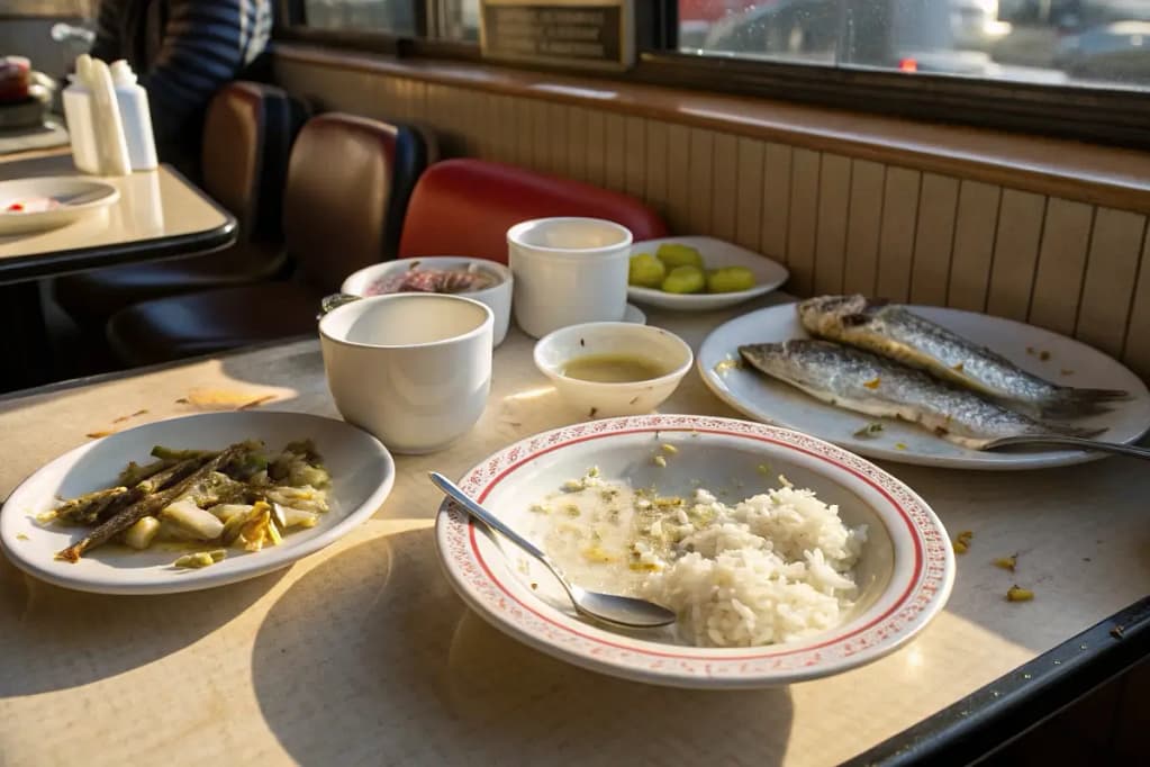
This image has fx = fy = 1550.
Query: How wide is the white ceramic cup at (409, 367), so I know how far to open the claw in centimeters?
Result: roughly 8.6cm
Query: Out of the rimmed plate with rice at (704, 549) and the bowl of pink food at (441, 282), which has the greater longest dimension?
Result: the rimmed plate with rice
Query: Which is nearest the camera out of the bowl of pink food at (441, 282) and the white ceramic cup at (409, 367)?
Result: the white ceramic cup
Query: From the white ceramic cup at (409, 367), how far is the bowl of pink food at (441, 282) in centimeters?
Result: roughly 25.0cm
Query: Say how far the metal spoon at (577, 594) is from the rimmed plate with rice at (704, 549). Report lengths in centimeters.
Result: roughly 7.2cm
